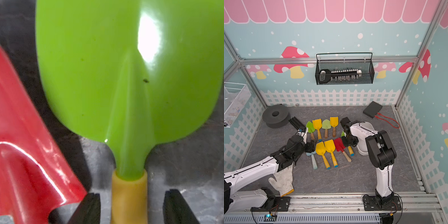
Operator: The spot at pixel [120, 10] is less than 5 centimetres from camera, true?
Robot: no
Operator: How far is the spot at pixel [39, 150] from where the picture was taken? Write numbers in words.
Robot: nine centimetres
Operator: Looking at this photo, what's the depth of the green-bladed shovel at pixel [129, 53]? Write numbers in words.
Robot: seven centimetres
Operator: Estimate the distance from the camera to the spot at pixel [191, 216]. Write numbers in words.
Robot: eight centimetres
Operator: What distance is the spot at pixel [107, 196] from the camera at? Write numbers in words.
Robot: eleven centimetres
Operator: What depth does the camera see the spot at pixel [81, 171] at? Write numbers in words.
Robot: eleven centimetres
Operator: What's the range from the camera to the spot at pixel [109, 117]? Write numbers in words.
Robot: eight centimetres
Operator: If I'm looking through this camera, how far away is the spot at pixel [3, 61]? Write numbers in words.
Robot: seven centimetres
